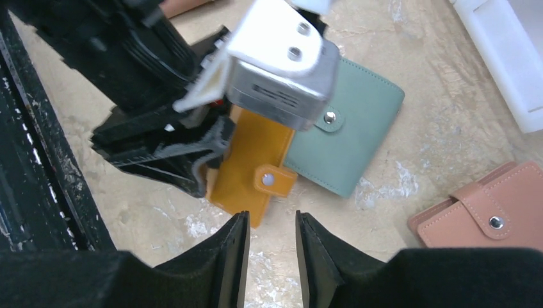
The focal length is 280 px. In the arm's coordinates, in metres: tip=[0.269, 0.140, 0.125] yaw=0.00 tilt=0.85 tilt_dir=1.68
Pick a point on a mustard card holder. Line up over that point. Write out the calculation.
Mustard card holder: pixel (247, 169)
Where the gripper would land: (288, 209)
Gap right in the picture ≈ -0.032 m
Gap up in the picture ≈ 0.035 m
Picture right, in the arm's axes = (cos(yaw), sin(yaw)) = (cos(0.00), sin(0.00)) = (1.000, 0.000)
Picture up, in the arm's axes = (-sin(yaw), cos(yaw)) = (0.000, 1.000)
Move = gap right × picture right + gap up × picture up = -0.032 × (1.000, 0.000) + 0.035 × (0.000, 1.000) = (-0.032, 0.035) m
Goal = tip + move = (0.269, 0.140) + (-0.032, 0.035) = (0.237, 0.175) m
Distance to move = √((-0.032)² + 0.035²) = 0.047 m
Lined up before the move (within 0.02 m)? 0.047 ≥ 0.02, so no
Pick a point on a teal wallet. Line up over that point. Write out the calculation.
Teal wallet: pixel (348, 144)
Where the gripper would land: (288, 209)
Gap right in the picture ≈ 0.054 m
Gap up in the picture ≈ 0.055 m
Picture right, in the arm's axes = (cos(yaw), sin(yaw)) = (cos(0.00), sin(0.00)) = (1.000, 0.000)
Picture up, in the arm's axes = (-sin(yaw), cos(yaw)) = (0.000, 1.000)
Move = gap right × picture right + gap up × picture up = 0.054 × (1.000, 0.000) + 0.055 × (0.000, 1.000) = (0.054, 0.055) m
Goal = tip + move = (0.269, 0.140) + (0.054, 0.055) = (0.323, 0.195) m
Distance to move = √(0.054² + 0.055²) = 0.077 m
Lined up before the move (within 0.02 m)? 0.077 ≥ 0.02, so no
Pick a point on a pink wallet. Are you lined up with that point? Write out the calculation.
Pink wallet: pixel (476, 215)
Where the gripper would land: (288, 209)
Gap right in the picture ≈ 0.150 m
Gap up in the picture ≈ -0.003 m
Picture right, in the arm's axes = (cos(yaw), sin(yaw)) = (cos(0.00), sin(0.00)) = (1.000, 0.000)
Picture up, in the arm's axes = (-sin(yaw), cos(yaw)) = (0.000, 1.000)
Move = gap right × picture right + gap up × picture up = 0.150 × (1.000, 0.000) + (-0.003) × (0.000, 1.000) = (0.150, -0.003) m
Goal = tip + move = (0.269, 0.140) + (0.150, -0.003) = (0.419, 0.137) m
Distance to move = √(0.150² + (-0.003)²) = 0.150 m
Lined up (within 0.02 m)? 0.150 ≥ 0.02, so no
